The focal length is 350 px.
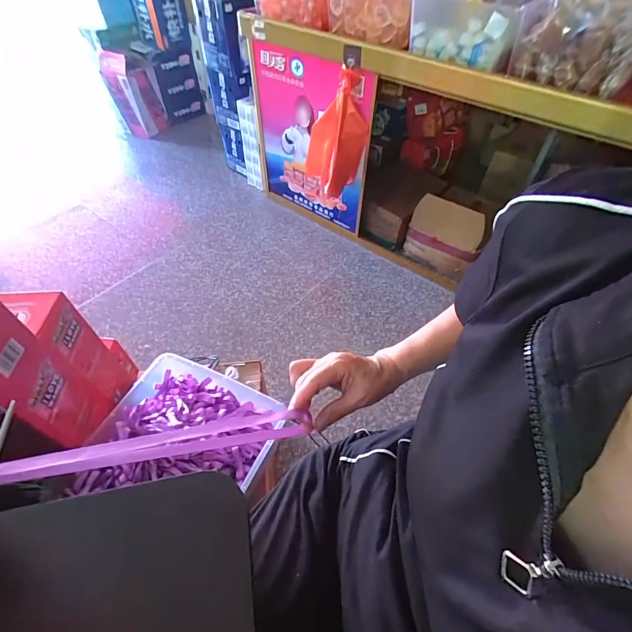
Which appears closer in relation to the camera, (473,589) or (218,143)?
(473,589)

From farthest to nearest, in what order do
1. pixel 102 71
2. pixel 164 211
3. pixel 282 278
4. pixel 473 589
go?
pixel 102 71 > pixel 164 211 > pixel 282 278 > pixel 473 589

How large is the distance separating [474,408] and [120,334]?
1333mm

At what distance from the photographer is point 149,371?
710 millimetres

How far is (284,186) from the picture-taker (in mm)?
1732

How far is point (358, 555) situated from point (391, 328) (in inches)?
39.54

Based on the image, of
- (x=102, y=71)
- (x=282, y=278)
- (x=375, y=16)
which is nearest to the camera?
(x=375, y=16)

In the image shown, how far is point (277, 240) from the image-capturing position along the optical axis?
5.349ft

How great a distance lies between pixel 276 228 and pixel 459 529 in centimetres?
158.8

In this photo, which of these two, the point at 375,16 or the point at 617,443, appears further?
the point at 375,16

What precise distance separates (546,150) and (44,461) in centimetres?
189.8

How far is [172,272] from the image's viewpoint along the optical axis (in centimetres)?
148.4

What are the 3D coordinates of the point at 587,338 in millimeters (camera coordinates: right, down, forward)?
(129, 11, 163)

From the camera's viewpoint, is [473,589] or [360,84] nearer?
[473,589]

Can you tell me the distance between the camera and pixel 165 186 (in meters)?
1.977

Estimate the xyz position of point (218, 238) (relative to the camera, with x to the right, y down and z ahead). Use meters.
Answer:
(-0.449, -0.361, 1.616)

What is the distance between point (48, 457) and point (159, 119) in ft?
8.960

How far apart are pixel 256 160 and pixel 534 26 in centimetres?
129.8

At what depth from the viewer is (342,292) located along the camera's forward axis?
1.418m

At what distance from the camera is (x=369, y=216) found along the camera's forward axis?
4.917ft

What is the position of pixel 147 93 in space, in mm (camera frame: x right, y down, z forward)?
(-1107, -1469, 2305)

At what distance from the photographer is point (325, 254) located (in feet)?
5.067

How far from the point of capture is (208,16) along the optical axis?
150.3 cm
